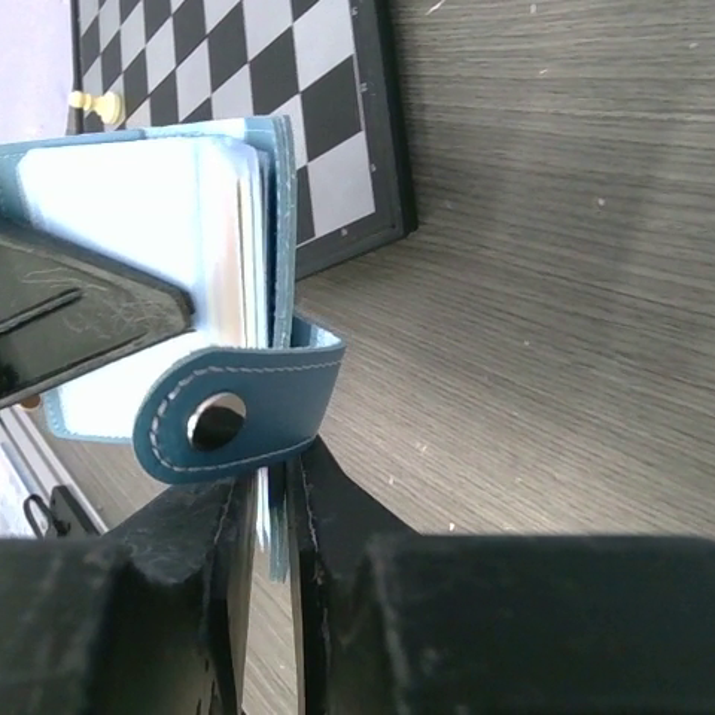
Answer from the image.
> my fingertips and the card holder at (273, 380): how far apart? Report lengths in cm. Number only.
5.1
